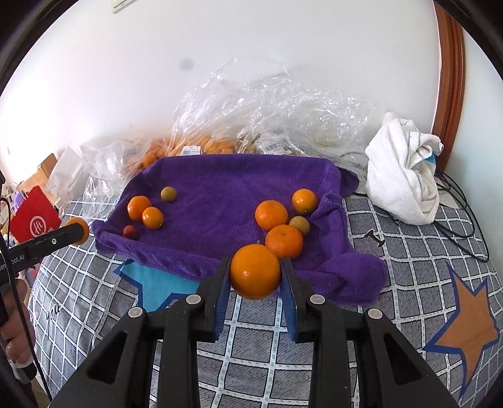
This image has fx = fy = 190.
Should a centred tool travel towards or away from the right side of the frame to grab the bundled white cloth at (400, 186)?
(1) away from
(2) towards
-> (2)
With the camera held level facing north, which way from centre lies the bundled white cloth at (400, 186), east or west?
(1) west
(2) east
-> (2)
